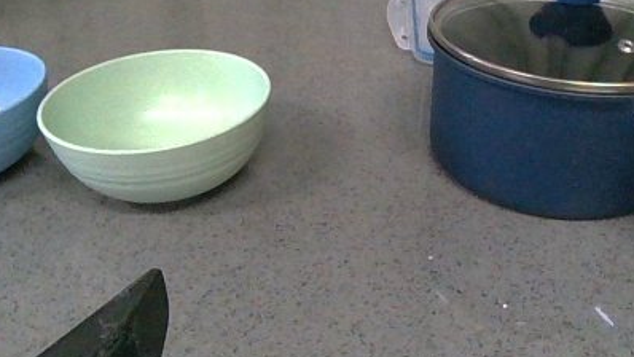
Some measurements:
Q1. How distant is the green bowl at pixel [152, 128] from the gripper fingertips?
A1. I estimate 35.6 centimetres.

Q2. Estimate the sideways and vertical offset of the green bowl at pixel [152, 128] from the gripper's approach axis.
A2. The gripper should go 15.0 centimetres to the left and 13.2 centimetres down.

